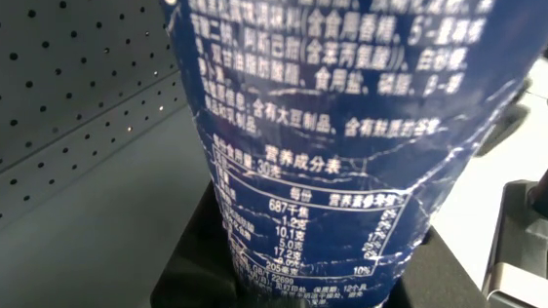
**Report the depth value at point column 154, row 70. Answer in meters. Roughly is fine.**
0.34 meters

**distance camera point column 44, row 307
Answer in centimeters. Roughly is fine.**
23 centimeters

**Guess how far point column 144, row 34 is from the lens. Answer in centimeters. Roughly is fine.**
32 centimeters

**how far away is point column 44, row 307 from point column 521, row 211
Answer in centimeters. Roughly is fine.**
63 centimeters

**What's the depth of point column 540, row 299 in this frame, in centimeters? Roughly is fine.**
41 centimeters

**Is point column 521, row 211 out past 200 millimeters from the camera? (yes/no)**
yes

